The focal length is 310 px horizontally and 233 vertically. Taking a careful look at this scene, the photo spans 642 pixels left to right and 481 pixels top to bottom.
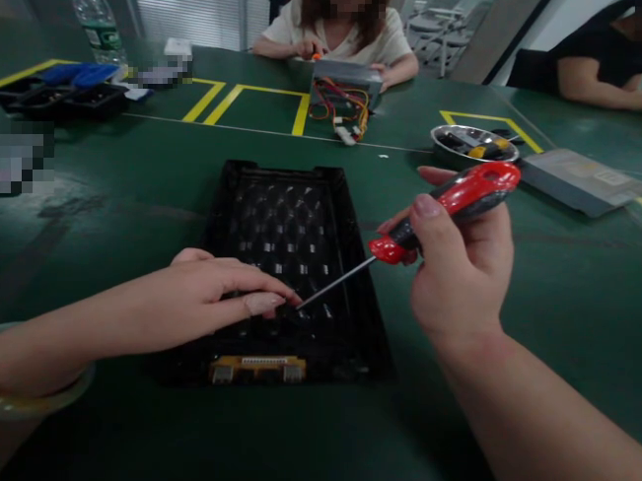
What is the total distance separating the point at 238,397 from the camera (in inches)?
9.48

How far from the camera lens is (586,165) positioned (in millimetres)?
583

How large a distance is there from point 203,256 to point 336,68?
0.702 meters

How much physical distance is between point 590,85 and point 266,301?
1443mm

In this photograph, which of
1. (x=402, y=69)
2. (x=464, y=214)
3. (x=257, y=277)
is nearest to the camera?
(x=464, y=214)

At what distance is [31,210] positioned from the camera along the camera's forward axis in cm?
35.7

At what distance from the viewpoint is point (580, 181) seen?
53.3cm

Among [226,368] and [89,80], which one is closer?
[226,368]

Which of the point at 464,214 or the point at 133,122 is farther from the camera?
the point at 133,122

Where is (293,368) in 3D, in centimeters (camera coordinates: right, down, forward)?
(-2.2, 13.4, 25.9)

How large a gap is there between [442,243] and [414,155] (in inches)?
19.14

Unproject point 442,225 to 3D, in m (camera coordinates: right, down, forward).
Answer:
(0.065, -0.012, 0.169)

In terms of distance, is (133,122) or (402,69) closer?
(133,122)

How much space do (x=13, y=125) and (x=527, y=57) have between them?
176.1 centimetres

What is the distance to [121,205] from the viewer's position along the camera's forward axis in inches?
15.10

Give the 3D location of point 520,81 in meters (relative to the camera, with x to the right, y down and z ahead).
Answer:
(0.857, -0.907, 1.269)

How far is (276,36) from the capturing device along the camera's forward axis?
93.5cm

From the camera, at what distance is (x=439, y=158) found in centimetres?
59.0

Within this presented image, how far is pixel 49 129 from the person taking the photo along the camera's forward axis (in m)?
0.464

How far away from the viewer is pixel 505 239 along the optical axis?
7.45 inches

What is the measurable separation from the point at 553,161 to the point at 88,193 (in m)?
0.772

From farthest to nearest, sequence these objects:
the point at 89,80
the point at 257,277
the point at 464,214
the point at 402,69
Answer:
1. the point at 402,69
2. the point at 89,80
3. the point at 257,277
4. the point at 464,214

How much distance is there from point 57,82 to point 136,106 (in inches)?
5.27
